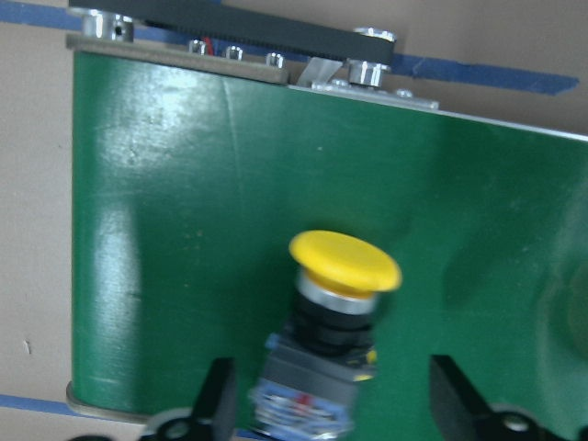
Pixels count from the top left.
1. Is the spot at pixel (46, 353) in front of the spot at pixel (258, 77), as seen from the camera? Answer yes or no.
no
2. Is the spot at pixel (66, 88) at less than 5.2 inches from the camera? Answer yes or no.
no
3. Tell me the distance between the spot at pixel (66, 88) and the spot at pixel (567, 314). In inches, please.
10
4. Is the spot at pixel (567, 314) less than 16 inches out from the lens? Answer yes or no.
yes
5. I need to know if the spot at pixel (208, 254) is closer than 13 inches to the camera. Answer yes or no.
yes
